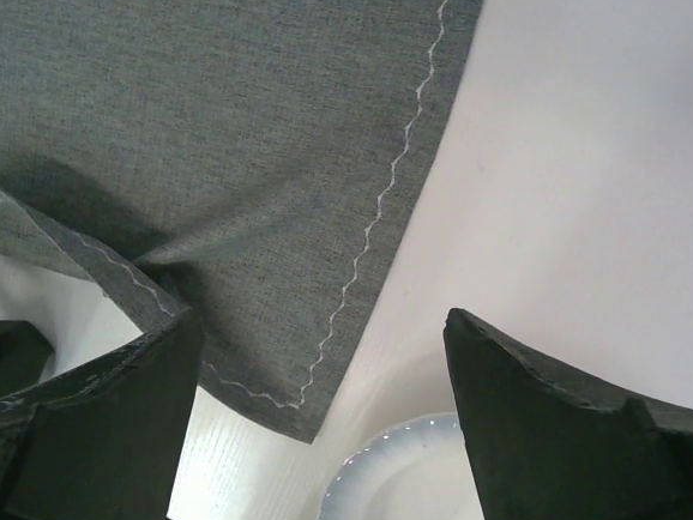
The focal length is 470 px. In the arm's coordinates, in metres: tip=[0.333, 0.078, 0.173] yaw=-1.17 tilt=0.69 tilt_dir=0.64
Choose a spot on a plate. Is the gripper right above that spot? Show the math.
Plate: pixel (401, 495)
Spot straight below the gripper: (371, 235)
Gap right in the picture ≈ 0.028 m
Gap up in the picture ≈ -0.188 m
Picture right, in the arm's axes = (cos(yaw), sin(yaw)) = (cos(-1.17), sin(-1.17)) = (0.390, -0.921)
Picture up, in the arm's axes = (-sin(yaw), cos(yaw)) = (0.921, 0.390)
Move = gap right * picture right + gap up * picture up = 0.028 * (0.390, -0.921) + (-0.188) * (0.921, 0.390) = (-0.162, -0.099) m
New position = tip + move = (0.333, 0.078) + (-0.162, -0.099) = (0.171, -0.021) m
Distance to move = sqrt((-0.162)^2 + (-0.099)^2) = 0.190 m
Lined up (within 0.02 m)? 0.190 >= 0.02, so no
